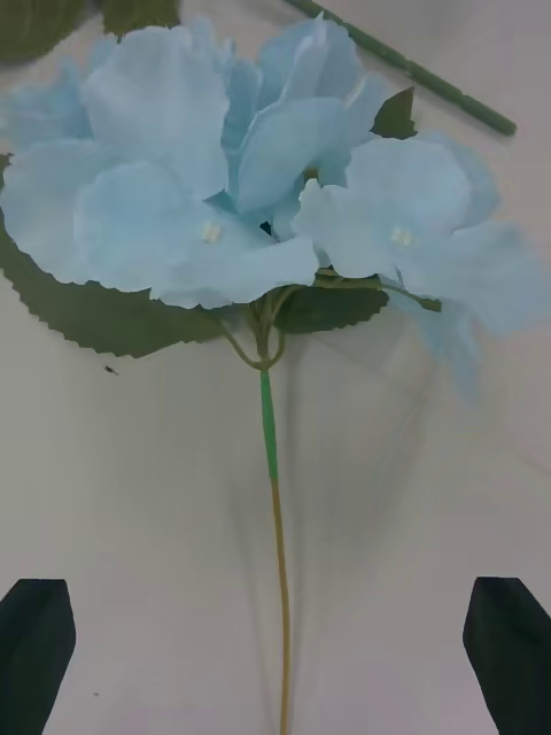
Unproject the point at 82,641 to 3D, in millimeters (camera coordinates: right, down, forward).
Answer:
(-82, 118, 192)

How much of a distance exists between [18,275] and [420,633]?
24.6 centimetres

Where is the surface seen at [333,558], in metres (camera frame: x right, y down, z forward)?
(0.028, 0.089, 0.209)

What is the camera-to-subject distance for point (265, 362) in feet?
0.665

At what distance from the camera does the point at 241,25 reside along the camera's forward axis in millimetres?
199

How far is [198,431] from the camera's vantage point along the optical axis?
0.199 metres

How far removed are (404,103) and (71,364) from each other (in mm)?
191

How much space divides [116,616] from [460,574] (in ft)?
0.534

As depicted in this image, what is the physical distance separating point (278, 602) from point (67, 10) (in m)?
0.271

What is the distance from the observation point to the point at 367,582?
0.212 meters

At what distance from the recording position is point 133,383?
19.4 cm

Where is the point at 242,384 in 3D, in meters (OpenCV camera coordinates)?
(-0.013, 0.007, 0.201)

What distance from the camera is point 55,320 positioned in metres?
0.187

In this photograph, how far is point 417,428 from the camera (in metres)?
0.215

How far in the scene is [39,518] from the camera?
18.9cm

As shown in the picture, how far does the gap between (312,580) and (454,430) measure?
0.098 metres

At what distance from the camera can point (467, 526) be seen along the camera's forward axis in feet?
0.723

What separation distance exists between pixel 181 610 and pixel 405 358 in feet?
0.503
